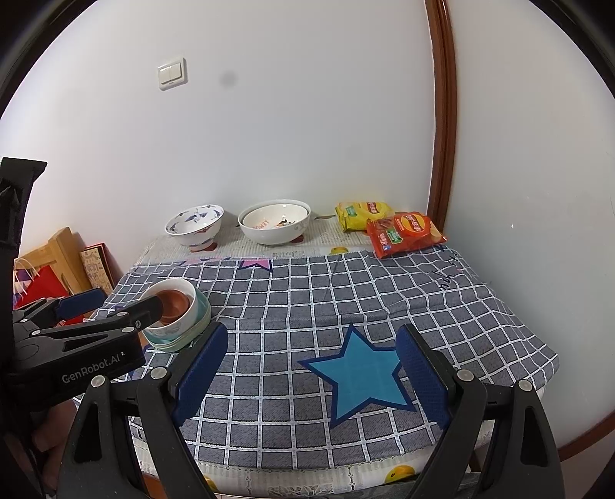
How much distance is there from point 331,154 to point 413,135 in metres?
0.279

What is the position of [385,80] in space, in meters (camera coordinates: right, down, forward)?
(0.216, -0.536, 0.523)

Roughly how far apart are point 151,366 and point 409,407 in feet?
1.362

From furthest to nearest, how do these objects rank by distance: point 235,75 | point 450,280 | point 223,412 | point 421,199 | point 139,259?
point 421,199, point 139,259, point 235,75, point 450,280, point 223,412

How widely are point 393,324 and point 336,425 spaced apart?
0.198 m

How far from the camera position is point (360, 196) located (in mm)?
731

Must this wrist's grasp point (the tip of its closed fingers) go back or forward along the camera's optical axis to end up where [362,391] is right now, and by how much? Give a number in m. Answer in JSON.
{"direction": "forward", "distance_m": 0.159}

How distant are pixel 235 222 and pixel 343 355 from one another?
56.0 centimetres

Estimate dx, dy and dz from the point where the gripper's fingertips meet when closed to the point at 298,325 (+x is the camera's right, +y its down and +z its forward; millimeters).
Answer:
(-24, 70, 255)

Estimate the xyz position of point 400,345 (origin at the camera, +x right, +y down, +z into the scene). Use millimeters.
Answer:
(46, 43, 112)

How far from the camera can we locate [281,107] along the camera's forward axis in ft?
1.833

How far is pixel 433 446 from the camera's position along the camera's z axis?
20.2cm

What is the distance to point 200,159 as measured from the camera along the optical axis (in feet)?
1.993

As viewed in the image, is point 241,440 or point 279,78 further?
point 279,78

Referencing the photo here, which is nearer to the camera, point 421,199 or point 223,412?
point 223,412

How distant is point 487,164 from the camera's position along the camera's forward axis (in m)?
0.470

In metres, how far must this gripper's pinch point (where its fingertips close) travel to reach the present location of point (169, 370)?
0.080

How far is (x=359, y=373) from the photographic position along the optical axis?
312mm

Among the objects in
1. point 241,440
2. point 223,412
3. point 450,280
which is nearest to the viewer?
point 241,440

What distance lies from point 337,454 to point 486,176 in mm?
701

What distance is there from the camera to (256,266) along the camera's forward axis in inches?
20.93

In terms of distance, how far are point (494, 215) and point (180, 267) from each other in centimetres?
82.4

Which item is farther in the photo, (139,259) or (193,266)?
(139,259)

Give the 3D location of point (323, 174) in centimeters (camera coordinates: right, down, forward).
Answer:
(3.2, -26.5, 68.1)

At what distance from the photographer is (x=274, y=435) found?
0.239 m

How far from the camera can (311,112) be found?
0.575 meters

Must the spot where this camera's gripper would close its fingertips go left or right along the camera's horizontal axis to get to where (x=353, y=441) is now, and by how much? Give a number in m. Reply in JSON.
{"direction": "right", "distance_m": 0.050}
